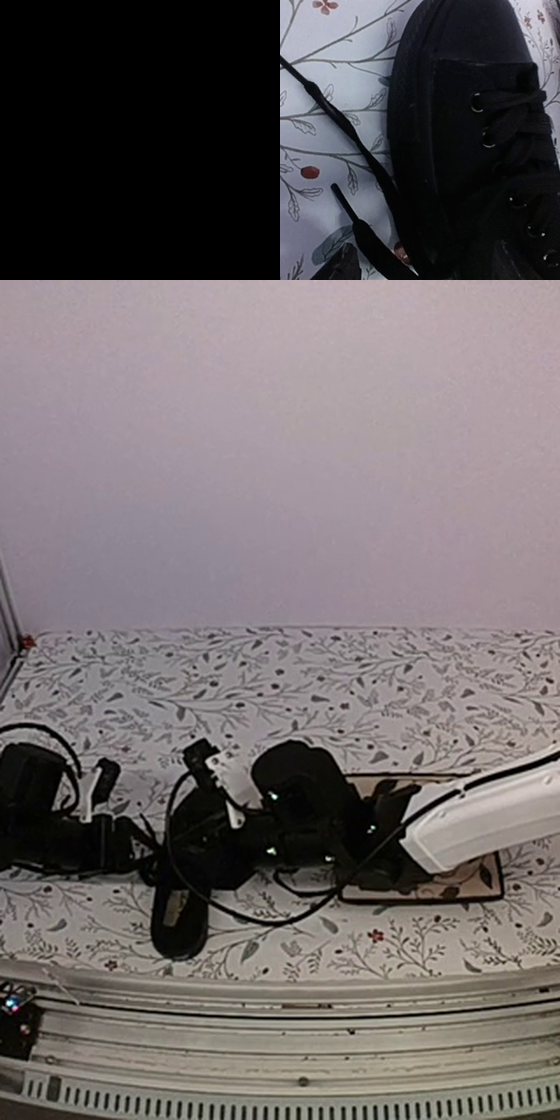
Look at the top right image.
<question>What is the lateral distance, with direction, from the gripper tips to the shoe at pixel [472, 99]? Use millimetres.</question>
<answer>right by 20 millimetres</answer>
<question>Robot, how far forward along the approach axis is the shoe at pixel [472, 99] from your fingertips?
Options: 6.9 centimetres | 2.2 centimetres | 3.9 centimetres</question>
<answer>3.9 centimetres</answer>
